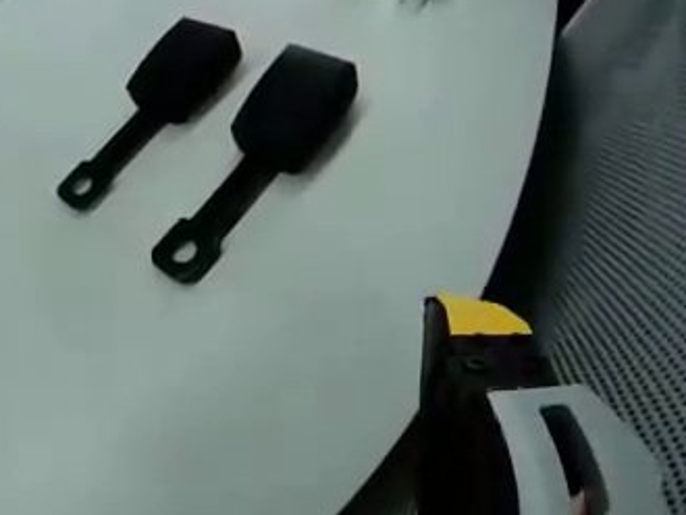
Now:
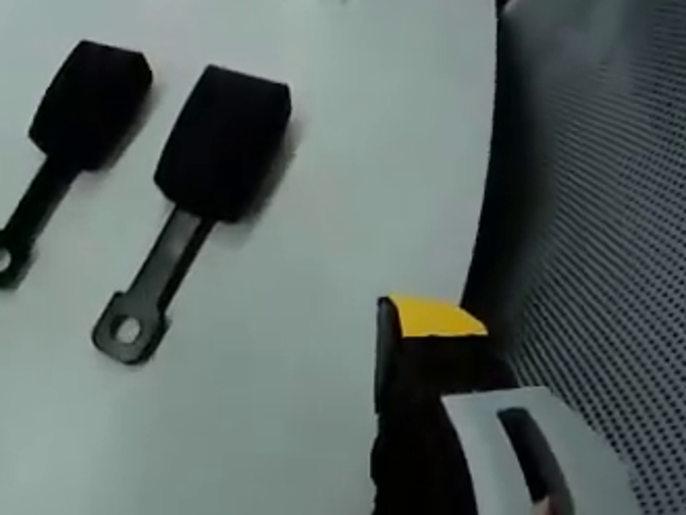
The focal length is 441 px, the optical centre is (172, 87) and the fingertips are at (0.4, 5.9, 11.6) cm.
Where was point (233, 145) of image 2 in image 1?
[303, 105]
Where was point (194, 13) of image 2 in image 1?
[283, 10]
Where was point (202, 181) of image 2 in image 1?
[271, 137]
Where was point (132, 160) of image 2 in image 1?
[214, 118]
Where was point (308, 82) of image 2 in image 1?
[376, 74]
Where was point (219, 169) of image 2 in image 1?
[287, 128]
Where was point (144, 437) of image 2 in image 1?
[183, 352]
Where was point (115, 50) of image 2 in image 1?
[211, 27]
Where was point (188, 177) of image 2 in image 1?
[259, 133]
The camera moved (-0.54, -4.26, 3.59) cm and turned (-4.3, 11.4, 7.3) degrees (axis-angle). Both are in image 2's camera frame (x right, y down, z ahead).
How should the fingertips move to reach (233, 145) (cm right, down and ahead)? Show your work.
In image 1: (303, 105)
Lens distortion: small
With the camera's turn undone = (303, 105) rotated by (4.3, -11.4, -7.3) degrees = (211, 61)
Parallax in y = 61 - 145 = -84 px
Pixels from centre = 61 - 87 = -26 px
Depth = (focal length * move down - pixels from centre * move ahead) / parallax = (441 * (-4.26) - (-26) * 3.59) / (-84) = (-1878.66 - (-93.34)) / (-84) = -1785.32 / (-84) = 21.3 cm
Right of the camera = (x - centre x) * depth / focal length = (233 - 172) * 21.3 / 441 = 2.9 cm
Down from the camera = (y - centre y) * depth / focal length = (145 - 87) * 21.3 / 441 = 2.8 cm
Offset = (right, down, depth) - fingertips = (2.9, 2.8, 21.3) - (0.4, 5.9, 11.6) = (2.5, -3.1, 9.7) cm
If I closed now, would that point be between the fingertips? no
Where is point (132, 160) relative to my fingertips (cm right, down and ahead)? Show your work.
In image 1: (214, 118)
Lens distortion: small
With the camera's turn undone = (214, 118) rotated by (4.3, -11.4, -7.3) degrees = (128, 85)
Parallax in y = 85 - 160 = -75 px
Pixels from centre = 85 - 87 = -2 px
Depth = (focal length * move down - pixels from centre * move ahead) / parallax = (441 * (-4.26) - (-2) * 3.59) / (-75) = (-1878.66 - (-7.18)) / (-75) = -1871.48 / (-75) = 25.0 cm
Right of the camera = (x - centre x) * depth / focal length = (132 - 172) * 25.0 / 441 = -2.3 cm
Down from the camera = (y - centre y) * depth / focal length = (160 - 87) * 25.0 / 441 = 4.1 cm
Offset = (right, down, depth) - fingertips = (-2.3, 4.1, 25.0) - (0.4, 5.9, 11.6) = (-2.7, -1.8, 13.4) cm
If I closed now, would that point be between the fingertips? no
